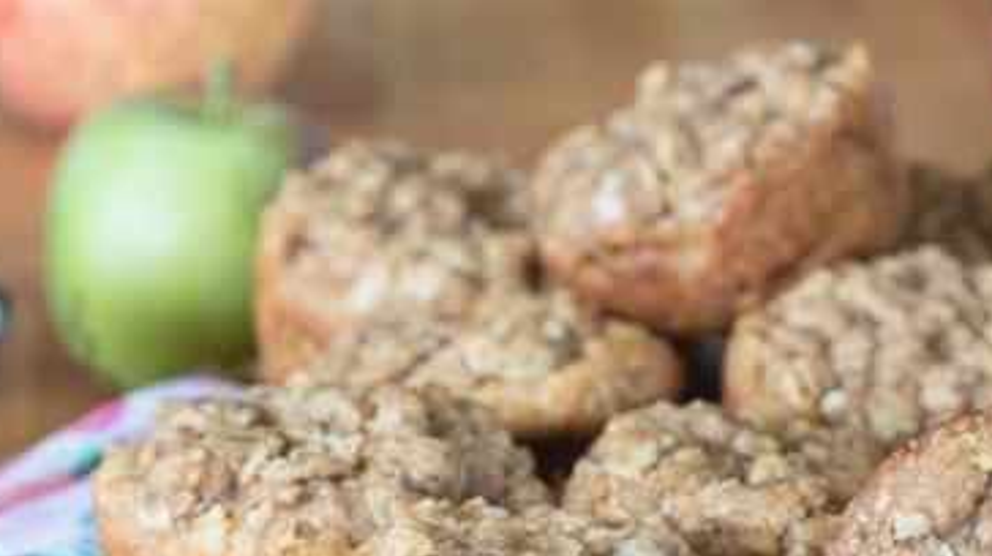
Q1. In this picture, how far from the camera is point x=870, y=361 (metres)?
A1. 0.519

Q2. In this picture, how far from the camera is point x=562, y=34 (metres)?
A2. 0.899

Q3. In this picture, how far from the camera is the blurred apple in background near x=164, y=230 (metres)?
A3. 0.646

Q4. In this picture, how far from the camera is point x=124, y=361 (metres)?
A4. 0.666

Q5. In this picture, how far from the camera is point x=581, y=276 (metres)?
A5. 0.543

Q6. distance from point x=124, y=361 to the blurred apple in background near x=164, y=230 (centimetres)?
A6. 3.5

